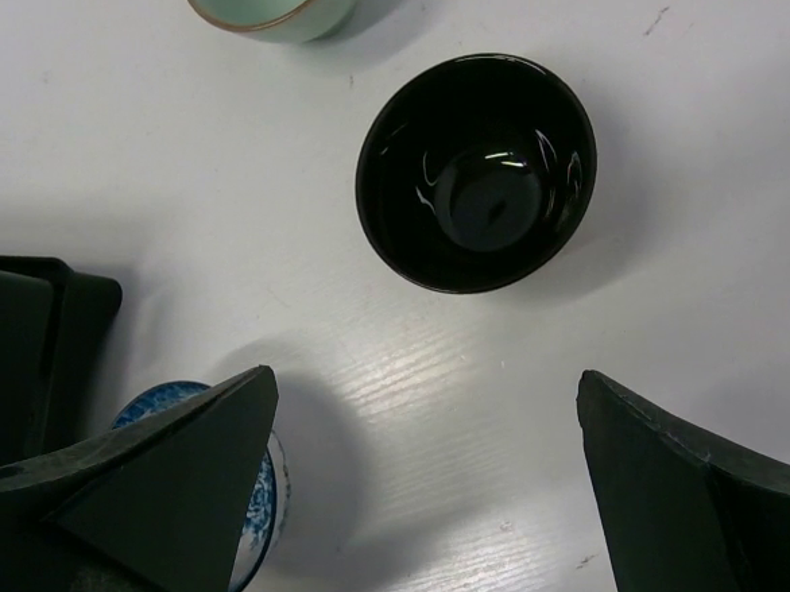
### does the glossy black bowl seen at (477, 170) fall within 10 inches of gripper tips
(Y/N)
Y

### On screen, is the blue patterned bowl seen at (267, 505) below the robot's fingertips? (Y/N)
Y.

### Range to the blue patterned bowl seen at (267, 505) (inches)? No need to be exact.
It's roughly 11 inches from the lens.

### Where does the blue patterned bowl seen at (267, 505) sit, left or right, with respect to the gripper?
Left for the blue patterned bowl seen at (267, 505).

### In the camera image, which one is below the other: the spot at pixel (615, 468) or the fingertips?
The spot at pixel (615, 468) appears below the fingertips in the camera image.

